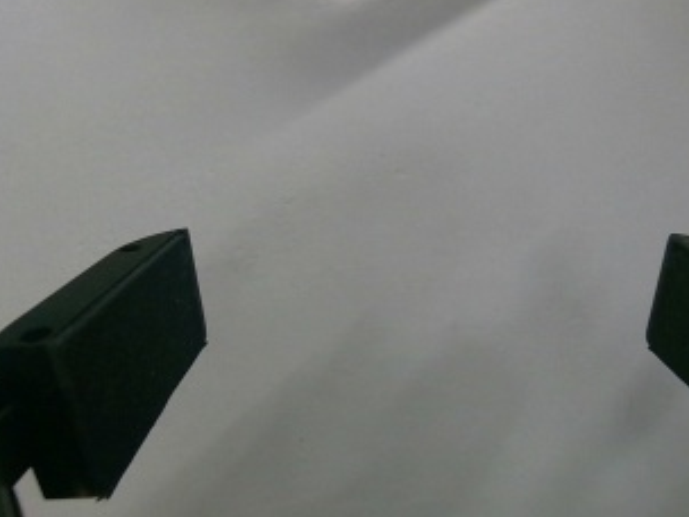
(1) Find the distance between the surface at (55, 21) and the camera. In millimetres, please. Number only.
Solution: 223
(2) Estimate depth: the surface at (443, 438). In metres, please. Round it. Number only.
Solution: 0.12
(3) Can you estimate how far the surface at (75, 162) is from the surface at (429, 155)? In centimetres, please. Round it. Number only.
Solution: 12
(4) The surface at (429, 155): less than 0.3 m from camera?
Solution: yes
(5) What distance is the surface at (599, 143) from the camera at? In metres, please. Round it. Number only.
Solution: 0.15
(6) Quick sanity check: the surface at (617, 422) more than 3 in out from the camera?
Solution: yes
